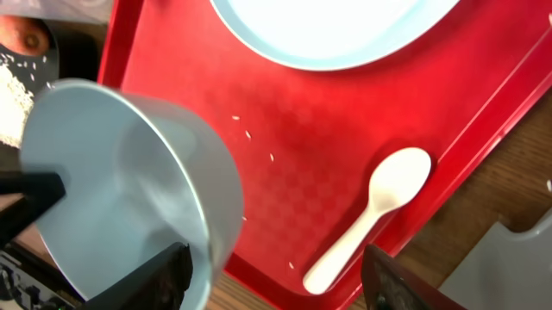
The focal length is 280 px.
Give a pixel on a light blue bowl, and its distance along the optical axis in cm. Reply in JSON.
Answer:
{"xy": [113, 172], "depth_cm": 16.9}

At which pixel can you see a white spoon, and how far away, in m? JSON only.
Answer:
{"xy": [371, 214], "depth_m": 0.212}

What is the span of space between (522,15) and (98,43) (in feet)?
1.096

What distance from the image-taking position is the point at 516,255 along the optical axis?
0.172 m

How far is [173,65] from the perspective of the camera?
24.6 centimetres

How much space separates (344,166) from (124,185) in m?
0.155

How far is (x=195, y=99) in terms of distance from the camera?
247 mm

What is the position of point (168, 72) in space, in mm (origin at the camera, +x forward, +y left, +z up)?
(250, 94, 73)

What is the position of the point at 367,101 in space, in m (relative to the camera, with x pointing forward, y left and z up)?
(0.201, -0.068, 0.038)

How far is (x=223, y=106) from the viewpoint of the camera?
240mm

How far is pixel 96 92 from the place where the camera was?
11.9cm

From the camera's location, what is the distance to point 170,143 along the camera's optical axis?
103 millimetres

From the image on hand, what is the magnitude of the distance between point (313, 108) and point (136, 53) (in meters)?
0.172

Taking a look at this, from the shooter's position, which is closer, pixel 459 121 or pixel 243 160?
pixel 459 121

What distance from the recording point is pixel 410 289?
0.206ft

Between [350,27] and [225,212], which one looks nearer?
[225,212]

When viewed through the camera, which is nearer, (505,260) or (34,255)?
(505,260)

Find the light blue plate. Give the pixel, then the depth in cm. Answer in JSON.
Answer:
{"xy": [328, 25], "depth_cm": 19.5}

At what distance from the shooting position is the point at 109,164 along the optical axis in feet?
0.543
